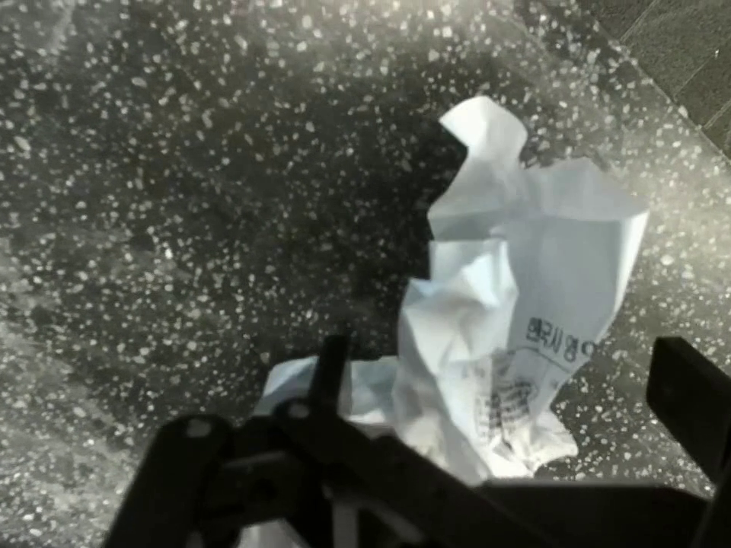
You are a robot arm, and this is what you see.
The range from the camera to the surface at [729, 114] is 948 millimetres.
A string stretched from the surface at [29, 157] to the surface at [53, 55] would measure 29 millimetres.
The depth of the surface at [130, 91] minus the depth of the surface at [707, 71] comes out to -771 millimetres.
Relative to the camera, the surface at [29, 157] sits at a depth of 159 millimetres.
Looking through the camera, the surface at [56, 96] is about 154 millimetres away.
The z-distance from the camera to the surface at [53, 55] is 150 millimetres.
